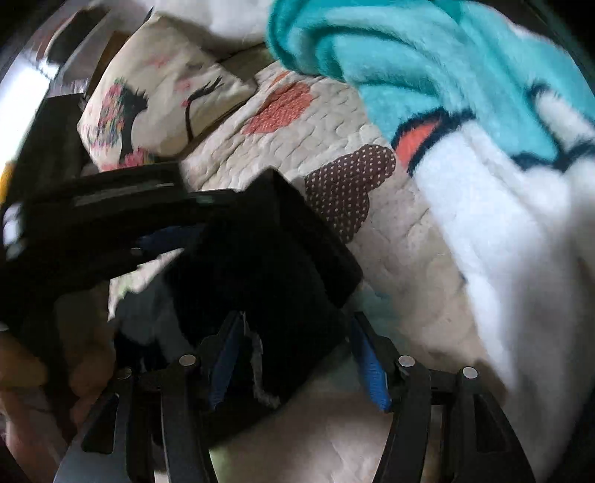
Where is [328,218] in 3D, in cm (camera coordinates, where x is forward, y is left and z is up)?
(15.3, -2.3, 2.5)

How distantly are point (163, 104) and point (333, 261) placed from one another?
39.4 cm

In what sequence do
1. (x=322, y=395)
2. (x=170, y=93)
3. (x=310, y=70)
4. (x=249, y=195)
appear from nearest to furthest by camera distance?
(x=322, y=395) < (x=249, y=195) < (x=310, y=70) < (x=170, y=93)

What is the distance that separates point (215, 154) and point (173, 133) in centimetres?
14.3

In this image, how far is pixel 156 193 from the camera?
81 mm

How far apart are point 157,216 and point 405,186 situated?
13.9cm

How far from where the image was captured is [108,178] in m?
0.063

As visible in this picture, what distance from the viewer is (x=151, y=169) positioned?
0.258 feet

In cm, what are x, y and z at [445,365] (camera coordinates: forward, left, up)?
(8.2, -7.2, -5.2)

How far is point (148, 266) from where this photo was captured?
0.921 feet

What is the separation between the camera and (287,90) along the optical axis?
9.56 inches

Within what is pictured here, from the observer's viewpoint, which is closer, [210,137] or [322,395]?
[322,395]

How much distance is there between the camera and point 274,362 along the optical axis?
0.381ft

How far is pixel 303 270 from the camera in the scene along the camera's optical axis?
0.125m

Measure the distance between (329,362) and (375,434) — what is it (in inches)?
1.95

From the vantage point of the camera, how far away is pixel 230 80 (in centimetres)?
29.6
